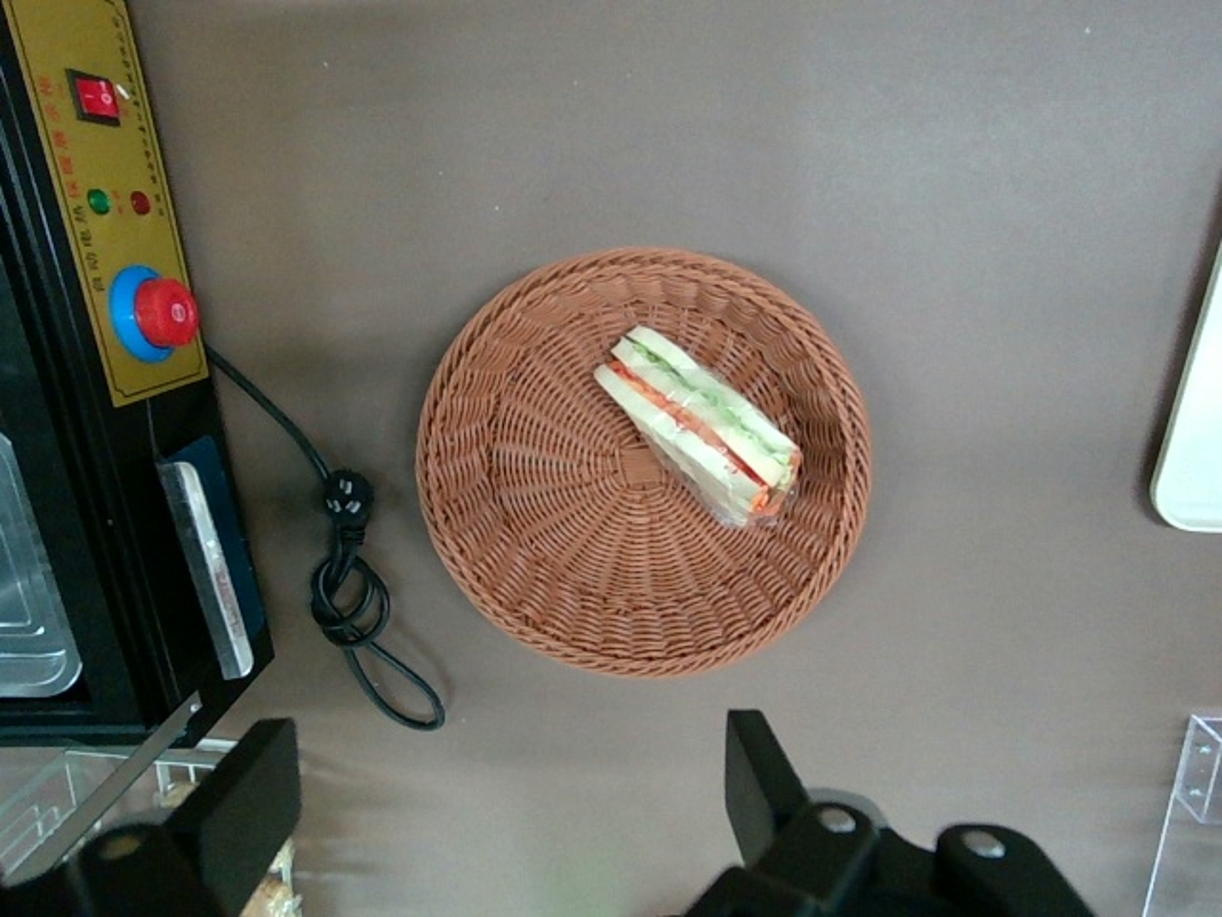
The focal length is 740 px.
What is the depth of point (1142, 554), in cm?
53.4
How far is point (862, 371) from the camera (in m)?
0.504
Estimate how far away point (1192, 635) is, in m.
0.551
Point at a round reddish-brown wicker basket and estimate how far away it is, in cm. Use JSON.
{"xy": [537, 518], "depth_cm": 53.5}
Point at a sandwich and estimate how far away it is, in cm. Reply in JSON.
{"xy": [697, 426], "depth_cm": 42.5}
